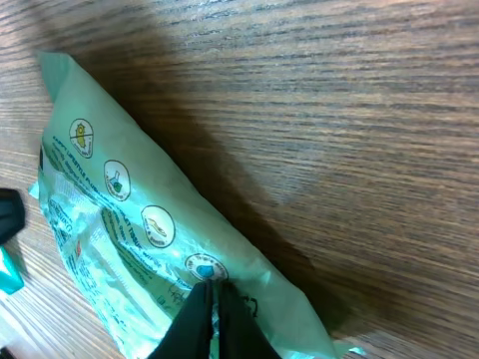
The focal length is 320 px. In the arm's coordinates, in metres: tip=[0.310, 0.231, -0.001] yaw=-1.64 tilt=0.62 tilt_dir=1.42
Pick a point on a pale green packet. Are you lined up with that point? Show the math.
Pale green packet: at (147, 239)
Spot straight below the gripper: (243, 270)
Gap right in the picture ~ -0.022 m
Gap up in the picture ~ 0.015 m
Picture right, in the arm's axes = (cos(yaw), sin(yaw)) = (cos(-1.64), sin(-1.64)) = (-0.069, -0.998)
Picture up, in the arm's axes = (-sin(yaw), cos(yaw)) = (0.998, -0.069)
Move = gap right * picture right + gap up * picture up = -0.022 * (-0.069, -0.998) + 0.015 * (0.998, -0.069) = (0.016, 0.021) m
Target = tip + move = (0.310, 0.231) + (0.016, 0.021) = (0.326, 0.252) m
Length of the move = sqrt(0.016**2 + 0.021**2) = 0.026 m
Lined up (within 0.02 m)? 0.026 >= 0.02, so no
